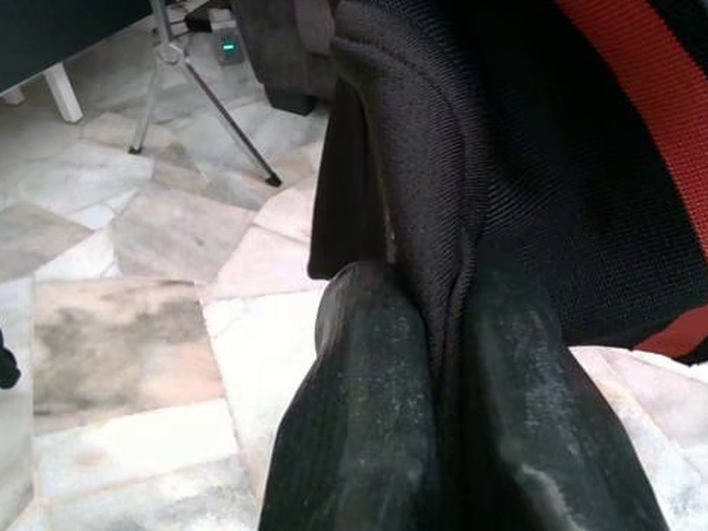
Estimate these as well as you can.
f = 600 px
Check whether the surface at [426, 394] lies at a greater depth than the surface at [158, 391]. No
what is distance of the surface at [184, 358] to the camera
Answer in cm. 104.9 cm
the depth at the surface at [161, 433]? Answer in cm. 95.3 cm
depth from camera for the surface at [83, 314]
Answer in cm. 113.1 cm
